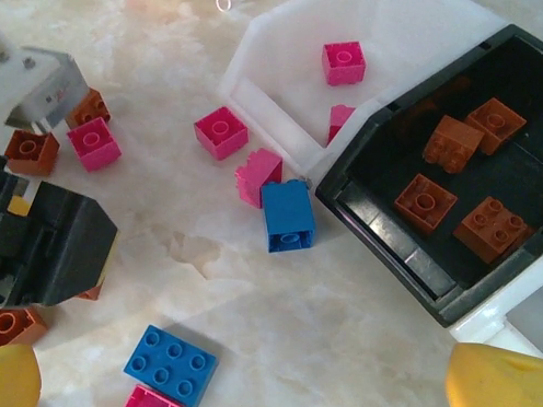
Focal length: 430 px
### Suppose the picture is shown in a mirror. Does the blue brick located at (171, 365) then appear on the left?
no

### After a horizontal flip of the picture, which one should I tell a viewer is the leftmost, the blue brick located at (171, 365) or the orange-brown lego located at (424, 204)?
the orange-brown lego

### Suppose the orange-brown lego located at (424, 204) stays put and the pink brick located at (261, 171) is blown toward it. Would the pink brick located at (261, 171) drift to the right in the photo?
yes

